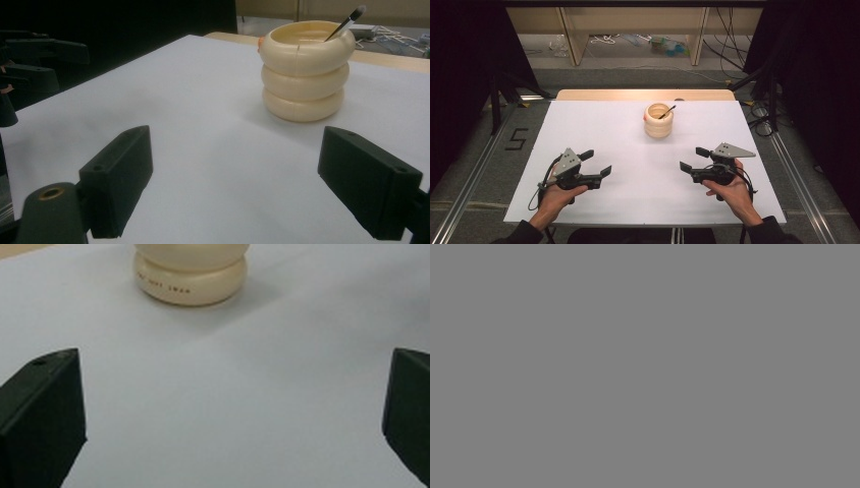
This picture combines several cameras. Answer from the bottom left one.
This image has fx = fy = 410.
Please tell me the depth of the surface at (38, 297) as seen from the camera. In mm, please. Approx. 344 mm
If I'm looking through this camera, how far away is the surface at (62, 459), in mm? Approx. 83 mm
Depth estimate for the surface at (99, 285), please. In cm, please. Approx. 36.6 cm
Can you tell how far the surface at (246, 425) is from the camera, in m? Approx. 0.249 m
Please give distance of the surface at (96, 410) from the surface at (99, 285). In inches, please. Approx. 6.2 in
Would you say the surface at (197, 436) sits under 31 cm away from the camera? Yes
